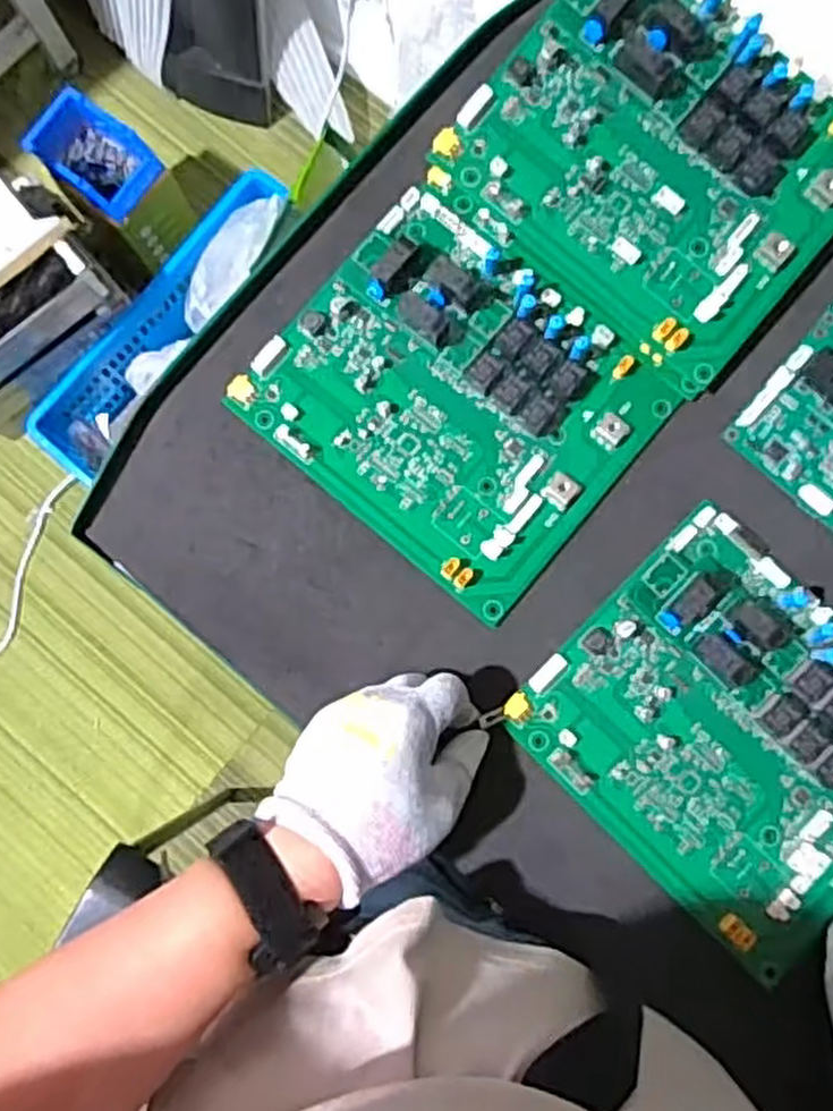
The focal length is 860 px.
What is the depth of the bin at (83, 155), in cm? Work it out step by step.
Opposite edges: (42, 112), (146, 193)
Actual size ~ 18.2 cm
Apparent size = sqrt((146 - 42)**2 + (193 - 112)**2) = 132 px
Depth = focal length * actual size / apparent size = 860 * 18.2 / 132 = 118.6 cm
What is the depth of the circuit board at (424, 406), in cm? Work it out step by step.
Opposite edges: (323, 285), (592, 510)
Actual size ~ 19.8 cm
Apparent size = sqrt((592 - 323)**2 + (510 - 285)**2) = 351 px
Depth = focal length * actual size / apparent size = 860 * 19.8 / 351 = 48.5 cm
